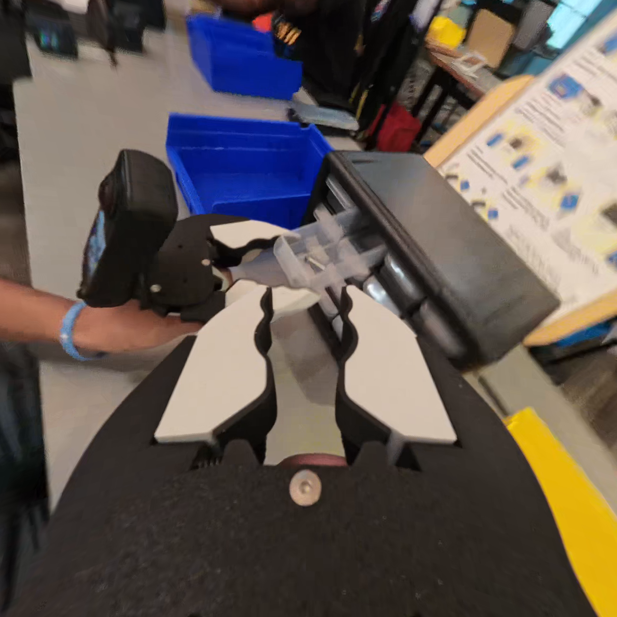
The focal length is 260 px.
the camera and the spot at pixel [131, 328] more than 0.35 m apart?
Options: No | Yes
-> No
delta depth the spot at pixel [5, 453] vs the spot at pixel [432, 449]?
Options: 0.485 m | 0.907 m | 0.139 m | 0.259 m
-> 0.259 m
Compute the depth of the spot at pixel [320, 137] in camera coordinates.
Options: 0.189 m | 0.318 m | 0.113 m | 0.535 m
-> 0.535 m
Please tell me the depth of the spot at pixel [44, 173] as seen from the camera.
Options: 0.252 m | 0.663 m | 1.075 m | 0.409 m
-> 0.409 m
